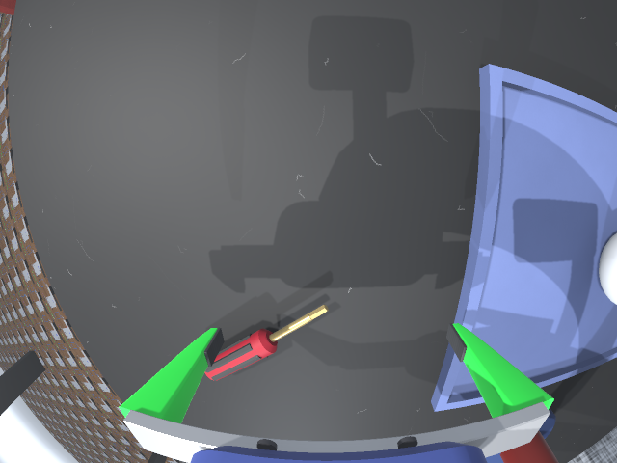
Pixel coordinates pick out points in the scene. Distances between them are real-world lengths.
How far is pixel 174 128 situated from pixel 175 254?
7.0 centimetres

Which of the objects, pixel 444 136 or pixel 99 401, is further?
pixel 99 401

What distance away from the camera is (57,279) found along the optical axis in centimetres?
16.9

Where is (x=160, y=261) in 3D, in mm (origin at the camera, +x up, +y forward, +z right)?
(-18, 152, -89)

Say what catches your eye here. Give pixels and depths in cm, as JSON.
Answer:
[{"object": "tray", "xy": [555, 230], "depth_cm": 12.3}, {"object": "screwdriver", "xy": [254, 347], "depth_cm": 14.4}]

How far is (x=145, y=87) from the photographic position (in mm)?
126

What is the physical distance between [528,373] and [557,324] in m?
0.048

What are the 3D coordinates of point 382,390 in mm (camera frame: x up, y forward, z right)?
(-108, 165, 48)

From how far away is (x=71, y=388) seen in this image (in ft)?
4.498

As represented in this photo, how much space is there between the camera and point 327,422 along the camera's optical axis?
178 millimetres

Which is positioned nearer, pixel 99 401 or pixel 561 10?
pixel 561 10

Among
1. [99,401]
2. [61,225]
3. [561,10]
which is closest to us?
[561,10]

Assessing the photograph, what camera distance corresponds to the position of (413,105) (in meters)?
0.119

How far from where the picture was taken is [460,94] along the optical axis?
0.114 metres

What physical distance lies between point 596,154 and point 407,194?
0.467 ft

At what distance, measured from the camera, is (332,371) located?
0.534 ft

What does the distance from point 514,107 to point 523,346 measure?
0.527ft

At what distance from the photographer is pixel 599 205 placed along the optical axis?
4.52 inches
